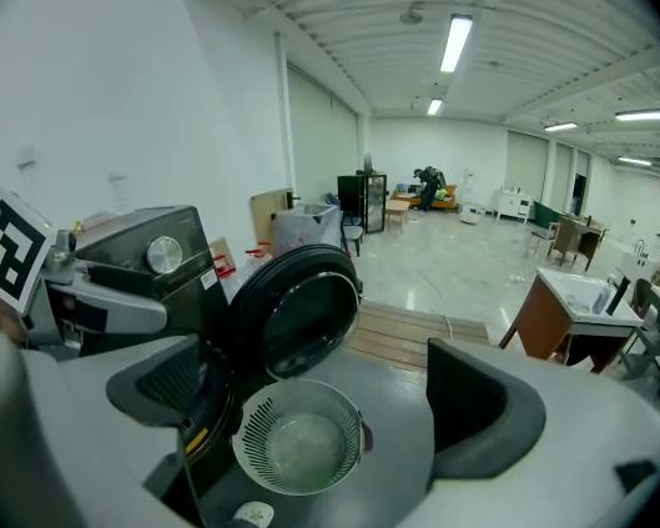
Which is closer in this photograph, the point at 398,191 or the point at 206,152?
the point at 206,152

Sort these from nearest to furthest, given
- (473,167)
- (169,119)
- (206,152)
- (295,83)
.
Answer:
1. (169,119)
2. (206,152)
3. (295,83)
4. (473,167)

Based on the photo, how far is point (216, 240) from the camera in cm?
118.1

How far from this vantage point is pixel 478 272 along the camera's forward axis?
2149 millimetres

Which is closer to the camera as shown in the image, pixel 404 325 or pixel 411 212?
pixel 404 325

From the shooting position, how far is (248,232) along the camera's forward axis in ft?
4.835

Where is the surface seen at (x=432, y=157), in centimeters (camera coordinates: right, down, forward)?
(293.9, -290.8, 451.9)

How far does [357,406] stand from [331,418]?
0.455 ft

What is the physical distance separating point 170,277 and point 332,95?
4136 millimetres

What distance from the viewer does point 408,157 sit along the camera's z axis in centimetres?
473.8

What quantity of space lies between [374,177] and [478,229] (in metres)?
2.777

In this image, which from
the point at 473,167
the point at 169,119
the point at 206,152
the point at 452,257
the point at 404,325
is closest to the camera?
the point at 169,119

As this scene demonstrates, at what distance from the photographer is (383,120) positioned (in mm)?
4498

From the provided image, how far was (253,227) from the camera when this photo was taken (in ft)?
4.959

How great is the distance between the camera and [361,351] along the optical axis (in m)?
1.070

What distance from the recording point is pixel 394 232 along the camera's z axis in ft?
11.458

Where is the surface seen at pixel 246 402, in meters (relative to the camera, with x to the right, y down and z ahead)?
(-0.238, 0.420, 0.460)

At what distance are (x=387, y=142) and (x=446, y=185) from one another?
206.0cm

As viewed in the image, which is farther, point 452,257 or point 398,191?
point 398,191

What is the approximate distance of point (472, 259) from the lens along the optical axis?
2470 millimetres

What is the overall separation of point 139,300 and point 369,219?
11.094 ft

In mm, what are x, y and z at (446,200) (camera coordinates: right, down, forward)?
(3333, -1747, 4776)

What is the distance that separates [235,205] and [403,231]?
10.313ft
